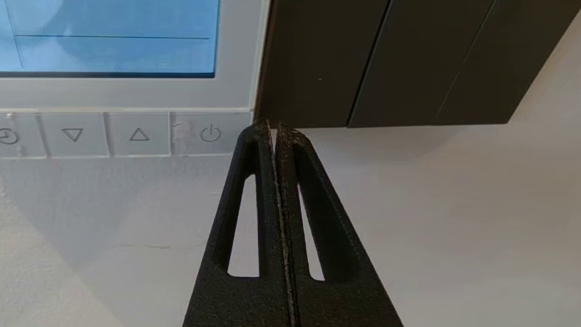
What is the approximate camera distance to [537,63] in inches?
5.29

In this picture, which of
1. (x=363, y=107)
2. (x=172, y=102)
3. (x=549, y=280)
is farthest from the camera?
(x=549, y=280)

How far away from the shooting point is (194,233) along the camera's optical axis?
16.6 cm

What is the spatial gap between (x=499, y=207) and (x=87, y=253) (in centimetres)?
16.0

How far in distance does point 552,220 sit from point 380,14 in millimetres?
144

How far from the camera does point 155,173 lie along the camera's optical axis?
143 mm

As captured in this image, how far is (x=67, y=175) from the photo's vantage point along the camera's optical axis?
13.6 cm

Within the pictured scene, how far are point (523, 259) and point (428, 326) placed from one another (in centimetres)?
5.9

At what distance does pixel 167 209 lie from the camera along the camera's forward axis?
15.5cm

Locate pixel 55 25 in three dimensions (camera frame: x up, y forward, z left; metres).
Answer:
(0.028, 0.088, 0.048)

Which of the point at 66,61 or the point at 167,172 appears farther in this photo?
the point at 167,172

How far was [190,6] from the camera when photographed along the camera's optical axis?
0.302ft

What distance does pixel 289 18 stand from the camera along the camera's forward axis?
0.338ft

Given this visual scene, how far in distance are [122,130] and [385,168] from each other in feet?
0.301

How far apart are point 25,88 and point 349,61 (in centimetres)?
7.6

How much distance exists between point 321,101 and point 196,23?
41 mm

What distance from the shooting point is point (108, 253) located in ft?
0.538

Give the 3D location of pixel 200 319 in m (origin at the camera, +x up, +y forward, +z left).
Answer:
(-0.026, 0.075, 0.015)

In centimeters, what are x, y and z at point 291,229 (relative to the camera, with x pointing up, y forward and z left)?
(-1.3, 9.2, 0.0)

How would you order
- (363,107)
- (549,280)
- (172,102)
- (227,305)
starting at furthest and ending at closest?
(549,280), (363,107), (172,102), (227,305)

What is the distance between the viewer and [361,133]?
150mm

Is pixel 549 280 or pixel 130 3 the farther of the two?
pixel 549 280

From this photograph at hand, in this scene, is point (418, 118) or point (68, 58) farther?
point (418, 118)
